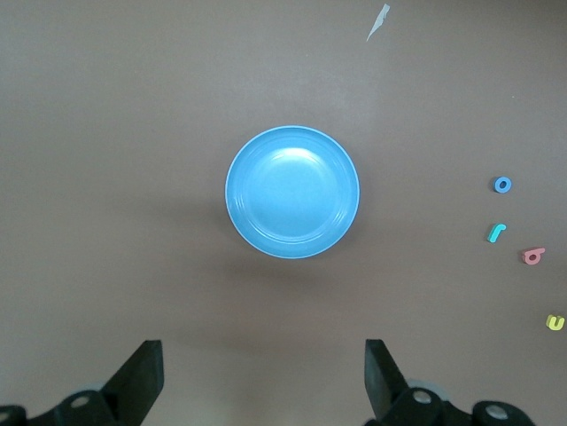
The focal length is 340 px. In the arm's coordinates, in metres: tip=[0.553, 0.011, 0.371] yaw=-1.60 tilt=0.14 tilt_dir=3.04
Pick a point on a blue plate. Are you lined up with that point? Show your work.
Blue plate: at (292, 192)
Going straight down, the gripper lands at: (282, 201)
Gap right in the image ≈ 0.017 m
Gap up in the image ≈ 0.014 m
Image right, in the arm's axes = (cos(yaw), sin(yaw)) = (cos(-1.60), sin(-1.60)) = (-0.029, -1.000)
Image up, in the arm's axes = (-sin(yaw), cos(yaw)) = (1.000, -0.029)
Move = gap right × image right + gap up × image up = 0.017 × (-0.029, -1.000) + 0.014 × (1.000, -0.029) = (0.014, -0.017) m
Goal = tip + move = (0.553, 0.011) + (0.014, -0.017) = (0.567, -0.006) m
Length of the move = √(0.014² + (-0.017)²) = 0.022 m
Lined up (within 0.02 m)? 0.022 ≥ 0.02, so no
